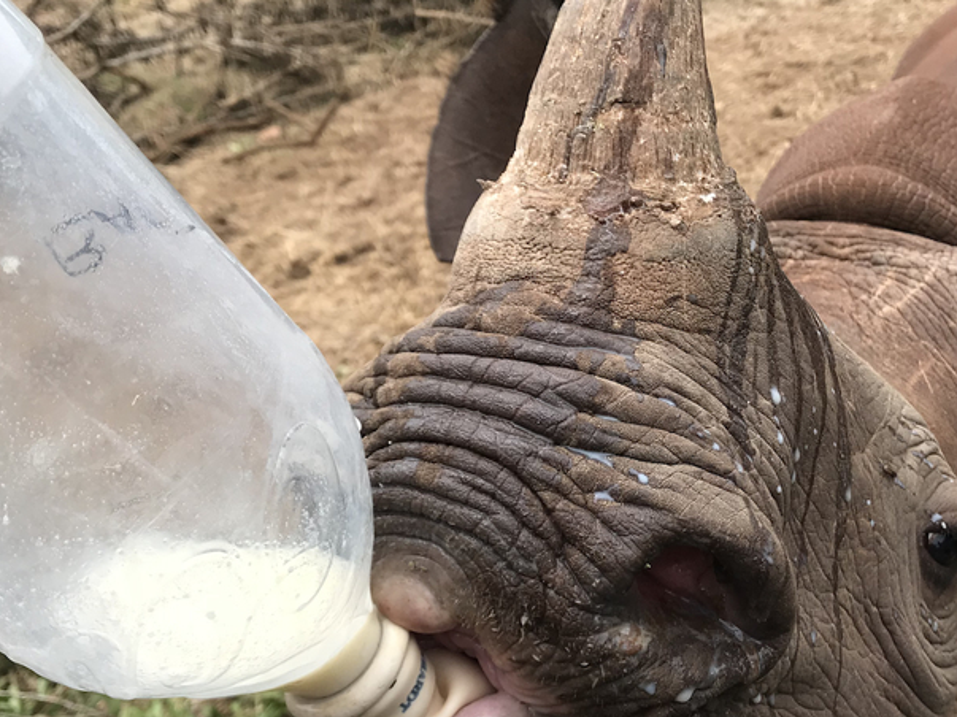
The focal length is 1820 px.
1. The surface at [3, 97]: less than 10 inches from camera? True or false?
False.
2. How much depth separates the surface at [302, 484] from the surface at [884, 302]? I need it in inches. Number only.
8.7
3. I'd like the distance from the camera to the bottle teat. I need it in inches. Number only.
21.4
